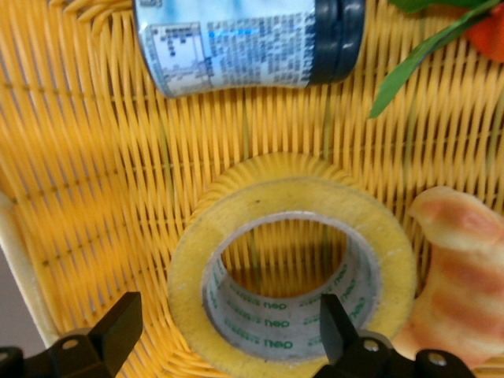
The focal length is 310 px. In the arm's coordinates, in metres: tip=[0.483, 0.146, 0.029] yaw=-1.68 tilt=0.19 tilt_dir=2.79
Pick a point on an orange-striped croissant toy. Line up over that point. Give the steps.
Orange-striped croissant toy: at (457, 261)
Going straight down, the gripper lands at: (233, 301)
Offset right in the picture: about 0.114 m
Offset up in the picture: about 0.025 m
Picture right, in the arm's axes = (cos(yaw), sin(yaw)) = (cos(-1.68), sin(-1.68)) = (-0.109, -0.994)
Picture up, in the arm's axes = (-sin(yaw), cos(yaw)) = (0.994, -0.109)
Move = offset right * picture right + offset up * picture up = 0.114 * (-0.109, -0.994) + 0.025 * (0.994, -0.109) = (0.012, -0.116) m
Target = tip + move = (0.483, 0.146) + (0.012, -0.116) = (0.495, 0.030) m
Distance to move = sqrt(0.012^2 + (-0.116)^2) = 0.117 m
Lined up before the move (within 0.02 m)? 0.117 >= 0.02, so no
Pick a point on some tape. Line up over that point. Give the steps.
Tape: at (189, 276)
Going straight down, the gripper lands at: (233, 301)
Offset right in the picture: about -0.016 m
Offset up in the picture: about 0.032 m
Picture right, in the arm's axes = (cos(yaw), sin(yaw)) = (cos(-1.68), sin(-1.68)) = (-0.109, -0.994)
Picture up, in the arm's axes = (-sin(yaw), cos(yaw)) = (0.994, -0.109)
Move = offset right * picture right + offset up * picture up = -0.016 * (-0.109, -0.994) + 0.032 * (0.994, -0.109) = (0.034, 0.012) m
Target = tip + move = (0.483, 0.146) + (0.034, 0.012) = (0.517, 0.158) m
Distance to move = sqrt(0.034^2 + 0.012^2) = 0.036 m
Lined up before the move (within 0.02 m)? 0.036 >= 0.02, so no
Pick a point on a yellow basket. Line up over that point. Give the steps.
Yellow basket: at (87, 157)
Going straight down, the gripper lands at: (233, 301)
Offset right in the picture: about -0.074 m
Offset up in the picture: about 0.076 m
Picture right, in the arm's axes = (cos(yaw), sin(yaw)) = (cos(-1.68), sin(-1.68)) = (-0.109, -0.994)
Picture up, in the arm's axes = (-sin(yaw), cos(yaw)) = (0.994, -0.109)
Move = offset right * picture right + offset up * picture up = -0.074 * (-0.109, -0.994) + 0.076 * (0.994, -0.109) = (0.084, 0.065) m
Target = tip + move = (0.483, 0.146) + (0.084, 0.065) = (0.567, 0.211) m
Distance to move = sqrt(0.084^2 + 0.065^2) = 0.106 m
Lined up before the move (within 0.02 m)? 0.106 >= 0.02, so no
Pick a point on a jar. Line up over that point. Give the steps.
Jar: at (244, 43)
Going straight down, the gripper lands at: (233, 301)
Offset right in the picture: about 0.010 m
Offset up in the picture: about 0.123 m
Picture right, in the arm's axes = (cos(yaw), sin(yaw)) = (cos(-1.68), sin(-1.68)) = (-0.109, -0.994)
Picture up, in the arm's axes = (-sin(yaw), cos(yaw)) = (0.994, -0.109)
Move = offset right * picture right + offset up * picture up = 0.010 * (-0.109, -0.994) + 0.123 * (0.994, -0.109) = (0.121, -0.023) m
Target = tip + move = (0.483, 0.146) + (0.121, -0.023) = (0.604, 0.123) m
Distance to move = sqrt(0.121^2 + (-0.023)^2) = 0.123 m
Lined up before the move (within 0.02 m)? 0.123 >= 0.02, so no
